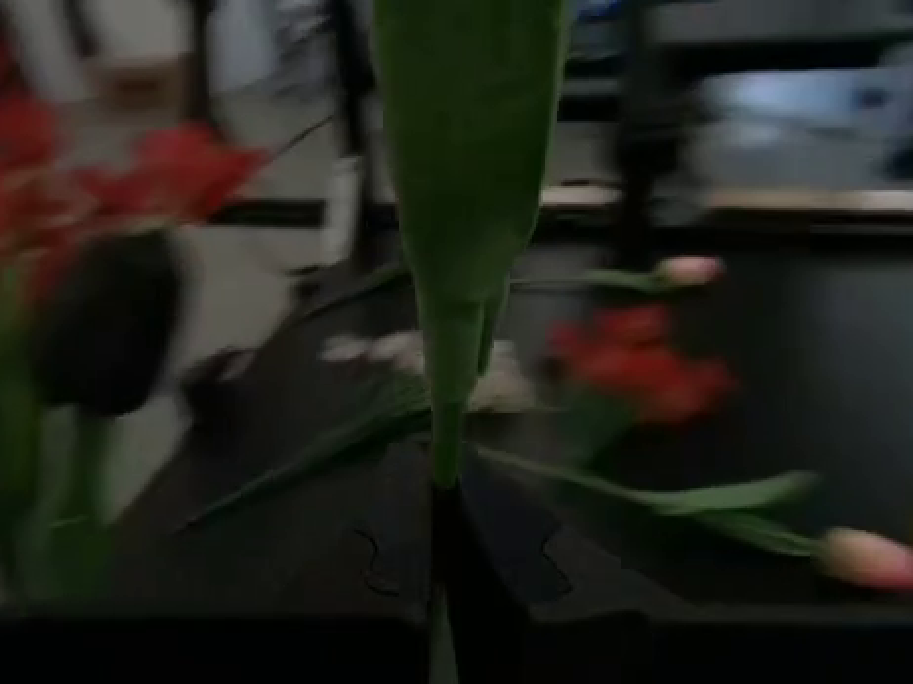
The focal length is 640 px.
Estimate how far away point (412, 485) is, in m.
0.086
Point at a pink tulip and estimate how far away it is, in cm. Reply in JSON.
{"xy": [866, 560], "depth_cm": 37.5}
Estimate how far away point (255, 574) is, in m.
0.451
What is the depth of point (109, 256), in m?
0.191
